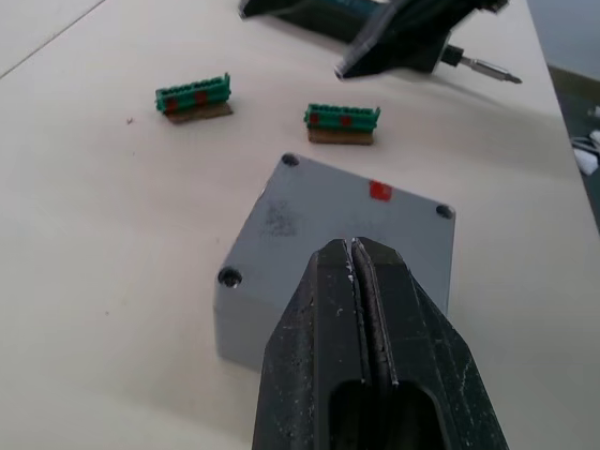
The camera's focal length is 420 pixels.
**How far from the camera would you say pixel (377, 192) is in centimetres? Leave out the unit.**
16.3

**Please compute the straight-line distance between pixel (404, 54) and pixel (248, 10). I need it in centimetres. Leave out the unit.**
11.0

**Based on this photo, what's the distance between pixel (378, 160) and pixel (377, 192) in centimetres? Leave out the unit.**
9.4

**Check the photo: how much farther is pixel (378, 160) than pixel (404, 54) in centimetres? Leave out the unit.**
8.8

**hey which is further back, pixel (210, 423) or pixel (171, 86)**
pixel (171, 86)

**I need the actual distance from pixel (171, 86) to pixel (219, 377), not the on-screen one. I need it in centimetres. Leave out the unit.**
18.5

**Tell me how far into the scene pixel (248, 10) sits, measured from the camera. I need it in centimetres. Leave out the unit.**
23.1

